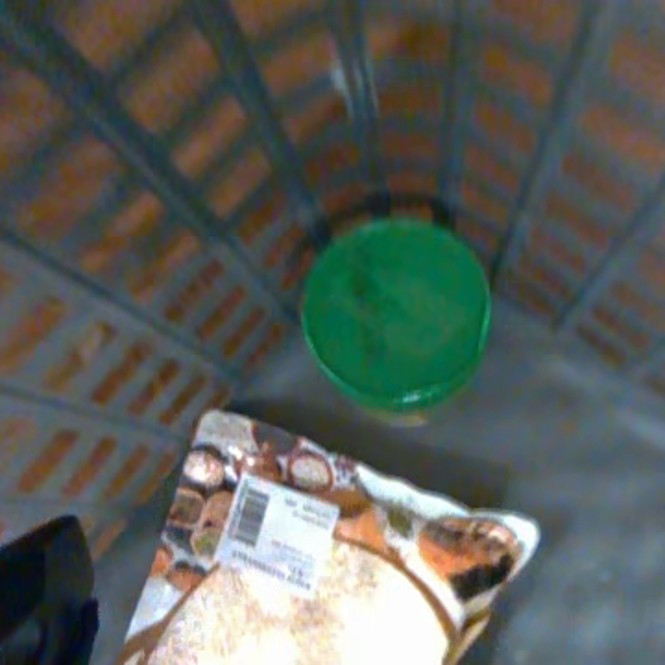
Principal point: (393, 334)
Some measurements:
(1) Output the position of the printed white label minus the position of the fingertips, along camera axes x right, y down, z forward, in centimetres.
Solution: (-4.8, 5.7, 16.2)
